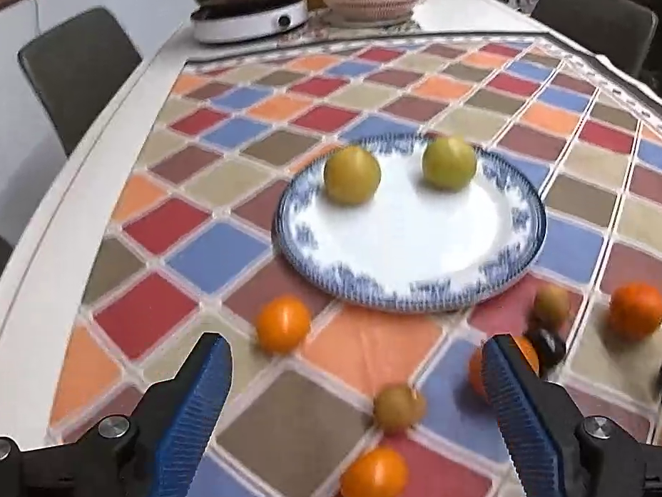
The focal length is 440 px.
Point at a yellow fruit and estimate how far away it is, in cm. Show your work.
Location: (351, 176)
Opposite edges: (352, 146), (352, 205)
Size in pixels = 205 - 146 = 59 px
True size: about 4.9 cm
Depth = focal length * true size / size in pixels = 440 * 4.9 / 59 = 36.5 cm
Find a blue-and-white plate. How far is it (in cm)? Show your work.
Location: (414, 249)
Opposite edges: (281, 197), (539, 250)
Size in pixels = sqrt((539 - 281)^2 + (250 - 197)^2) = 263 px
True size: about 21.3 cm
Depth = focal length * true size / size in pixels = 440 * 21.3 / 263 = 35.6 cm
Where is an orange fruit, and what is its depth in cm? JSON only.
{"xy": [374, 478], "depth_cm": 18.0}
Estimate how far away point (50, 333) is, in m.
0.280
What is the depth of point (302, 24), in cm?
87.8
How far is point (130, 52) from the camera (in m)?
0.909
